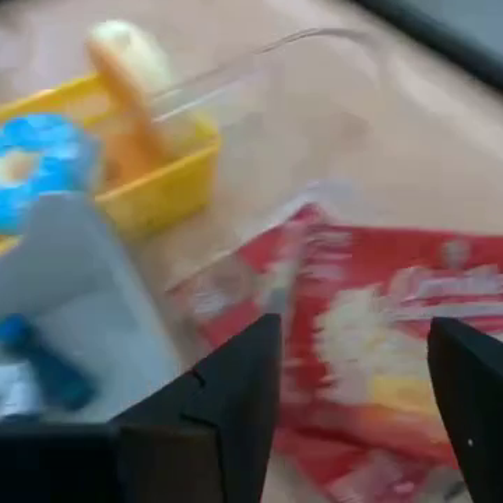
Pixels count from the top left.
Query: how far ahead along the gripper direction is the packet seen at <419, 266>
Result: 0.102 m
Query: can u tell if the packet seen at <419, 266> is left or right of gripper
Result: right
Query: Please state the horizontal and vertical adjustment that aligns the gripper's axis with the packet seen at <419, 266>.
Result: right: 0.041 m, down: 0.025 m
